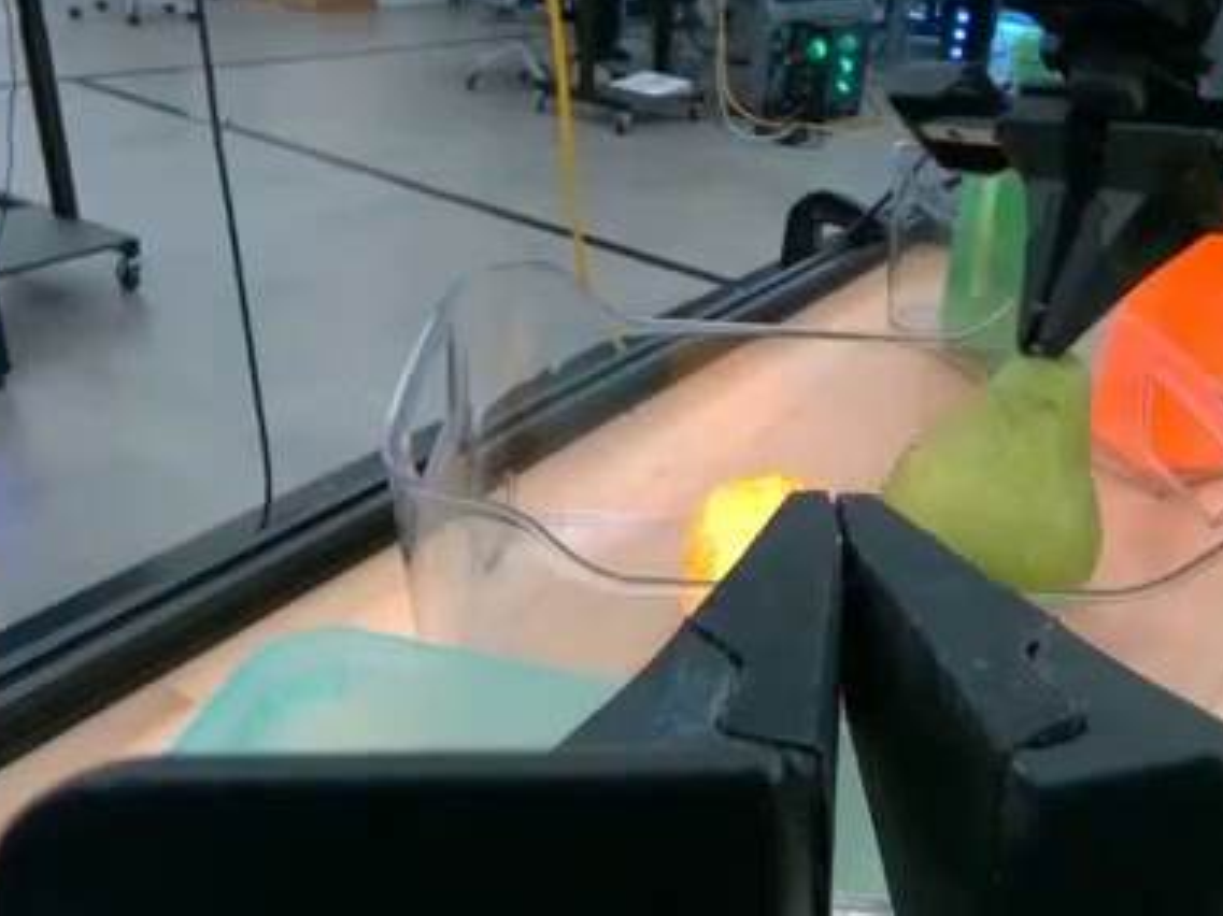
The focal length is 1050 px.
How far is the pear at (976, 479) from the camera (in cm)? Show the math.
True size ~ 6.5 cm
Endpoints: (885, 487), (1087, 471)
Size in the image = sqrt((1087 - 885)**2 + (487 - 471)**2) = 203 px
Distance = focal length * true size / size in the image = 1050 * 6.5 / 203 = 33.6 cm
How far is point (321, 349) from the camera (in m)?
2.29
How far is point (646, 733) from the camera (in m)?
0.06
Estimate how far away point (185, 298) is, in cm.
250.1
